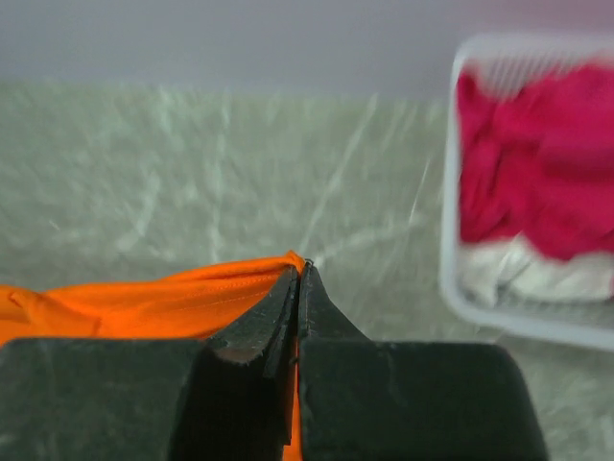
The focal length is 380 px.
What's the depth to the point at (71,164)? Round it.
65 centimetres.
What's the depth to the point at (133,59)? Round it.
61 centimetres.
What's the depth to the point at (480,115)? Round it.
48 centimetres.
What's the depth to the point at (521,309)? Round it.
42 centimetres.
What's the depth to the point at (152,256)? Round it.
55 centimetres.
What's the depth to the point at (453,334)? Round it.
46 centimetres.
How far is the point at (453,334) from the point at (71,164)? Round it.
66 centimetres.
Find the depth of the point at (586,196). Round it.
38 centimetres.
